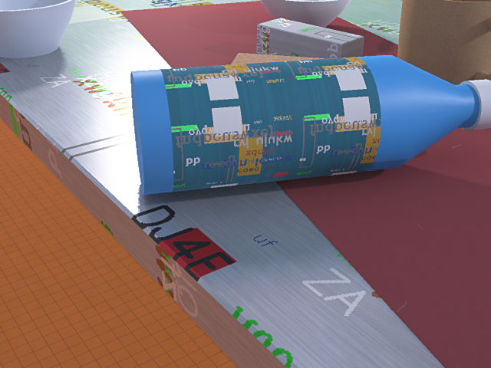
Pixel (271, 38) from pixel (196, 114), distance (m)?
About 0.27 meters
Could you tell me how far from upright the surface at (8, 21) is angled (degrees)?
About 21 degrees
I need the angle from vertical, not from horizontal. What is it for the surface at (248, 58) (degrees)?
About 90 degrees
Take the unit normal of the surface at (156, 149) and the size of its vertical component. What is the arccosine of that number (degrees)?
About 82 degrees
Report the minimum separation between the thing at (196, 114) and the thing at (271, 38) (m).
About 0.13 meters
